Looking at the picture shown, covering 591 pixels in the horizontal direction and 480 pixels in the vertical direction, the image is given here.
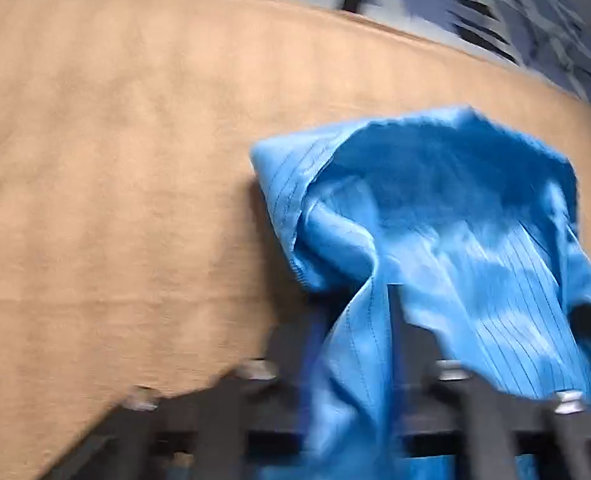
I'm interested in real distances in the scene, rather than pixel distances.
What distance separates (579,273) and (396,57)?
5.60 inches

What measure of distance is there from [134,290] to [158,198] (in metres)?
0.027

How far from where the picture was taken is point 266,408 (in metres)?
0.074

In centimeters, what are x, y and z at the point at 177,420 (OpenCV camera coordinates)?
(-2.4, 3.6, 6.9)

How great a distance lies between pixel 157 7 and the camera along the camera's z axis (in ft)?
0.402

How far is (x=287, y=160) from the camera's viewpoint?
113mm

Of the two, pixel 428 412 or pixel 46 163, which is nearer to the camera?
pixel 428 412

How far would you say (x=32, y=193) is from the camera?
3.64 inches

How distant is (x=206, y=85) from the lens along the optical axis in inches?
4.83

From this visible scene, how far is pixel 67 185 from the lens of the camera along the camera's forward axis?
98mm

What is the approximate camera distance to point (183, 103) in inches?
4.64

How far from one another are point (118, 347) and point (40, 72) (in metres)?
0.088

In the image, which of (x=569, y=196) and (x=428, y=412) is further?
(x=569, y=196)

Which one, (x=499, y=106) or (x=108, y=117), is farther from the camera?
(x=499, y=106)

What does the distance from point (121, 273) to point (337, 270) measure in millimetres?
62

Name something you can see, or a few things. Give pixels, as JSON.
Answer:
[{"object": "bright blue pinstriped garment", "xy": [432, 234]}]

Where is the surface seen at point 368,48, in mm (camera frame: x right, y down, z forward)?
(32, -87, 159)

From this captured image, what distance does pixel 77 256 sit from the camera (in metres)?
0.094
